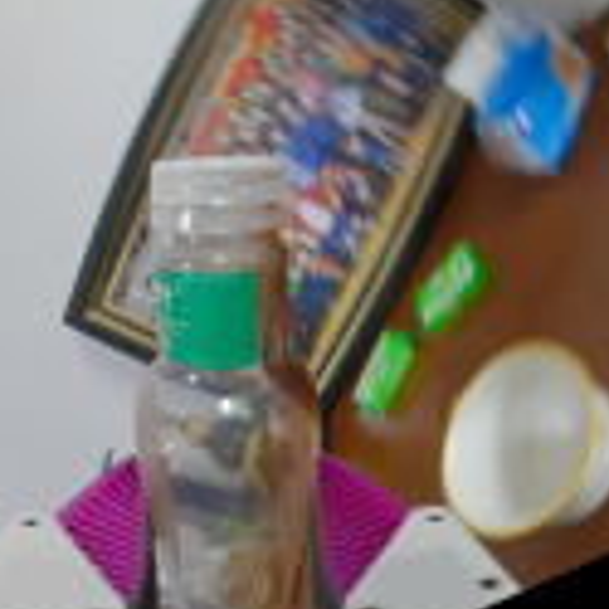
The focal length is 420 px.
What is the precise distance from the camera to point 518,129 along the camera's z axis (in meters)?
0.30

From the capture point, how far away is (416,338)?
0.43 m

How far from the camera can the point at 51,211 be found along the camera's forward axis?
449 mm

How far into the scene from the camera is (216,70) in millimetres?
411

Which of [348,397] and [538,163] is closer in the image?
[538,163]

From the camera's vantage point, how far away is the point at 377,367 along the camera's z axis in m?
0.44

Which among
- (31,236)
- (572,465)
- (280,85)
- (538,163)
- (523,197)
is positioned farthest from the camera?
(31,236)

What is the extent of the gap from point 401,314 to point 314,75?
0.28 m

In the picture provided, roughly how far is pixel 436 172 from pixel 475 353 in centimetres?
21.4

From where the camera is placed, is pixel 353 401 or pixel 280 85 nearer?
pixel 280 85

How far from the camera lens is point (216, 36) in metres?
0.40

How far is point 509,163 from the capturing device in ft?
1.16

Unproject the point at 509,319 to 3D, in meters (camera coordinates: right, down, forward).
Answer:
(0.174, 0.013, 0.329)

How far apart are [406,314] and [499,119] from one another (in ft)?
0.77

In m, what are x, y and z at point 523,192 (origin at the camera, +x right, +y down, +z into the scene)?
(0.213, -0.102, 0.355)

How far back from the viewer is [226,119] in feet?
1.40

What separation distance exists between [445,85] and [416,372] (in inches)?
13.07

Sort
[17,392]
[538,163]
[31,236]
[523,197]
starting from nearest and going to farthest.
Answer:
1. [538,163]
2. [523,197]
3. [31,236]
4. [17,392]

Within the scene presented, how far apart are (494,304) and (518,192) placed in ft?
0.37

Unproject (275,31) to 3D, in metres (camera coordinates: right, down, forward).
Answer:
(-0.021, -0.305, 0.407)

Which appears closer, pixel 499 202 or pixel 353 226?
pixel 499 202

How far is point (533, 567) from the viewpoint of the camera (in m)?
0.20

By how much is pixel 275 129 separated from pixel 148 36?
0.646ft
